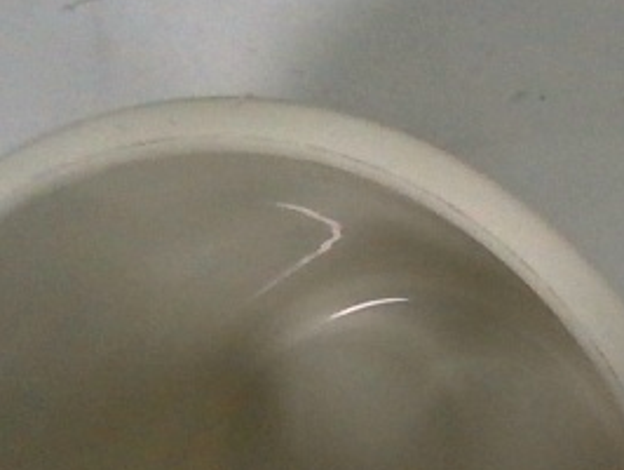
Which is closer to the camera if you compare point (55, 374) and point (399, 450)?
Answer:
point (55, 374)
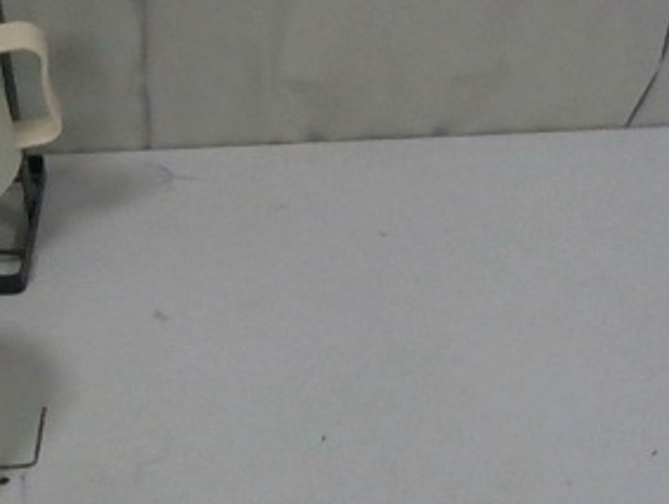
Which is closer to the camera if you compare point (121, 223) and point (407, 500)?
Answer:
point (407, 500)
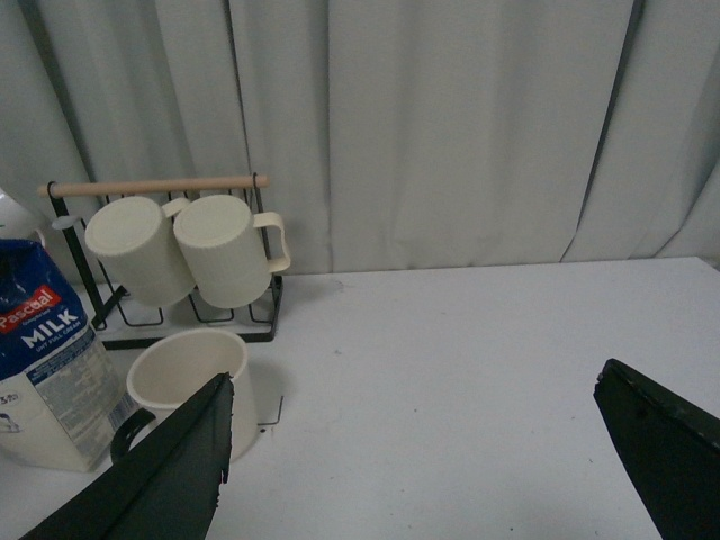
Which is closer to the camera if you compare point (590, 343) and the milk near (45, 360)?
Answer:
the milk near (45, 360)
